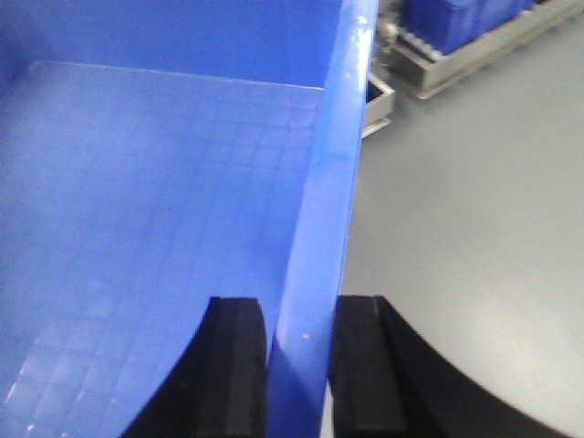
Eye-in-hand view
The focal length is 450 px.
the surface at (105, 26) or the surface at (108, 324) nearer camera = The surface at (108, 324).
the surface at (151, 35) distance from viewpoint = 15.2 in.
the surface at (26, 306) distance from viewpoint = 11.9 in.
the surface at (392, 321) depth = 3.9 in.
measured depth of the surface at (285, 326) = 4.5 in.
